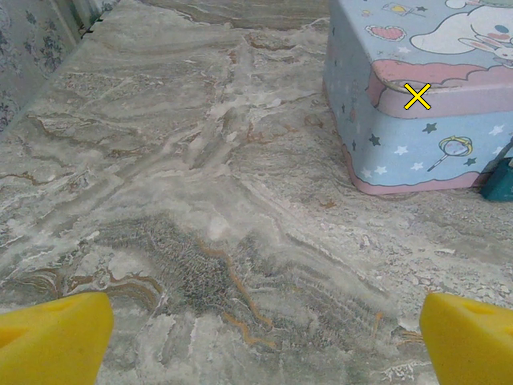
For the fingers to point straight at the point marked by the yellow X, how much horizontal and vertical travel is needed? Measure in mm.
right: 65, up: 51

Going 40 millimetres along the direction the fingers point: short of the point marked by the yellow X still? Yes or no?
Yes

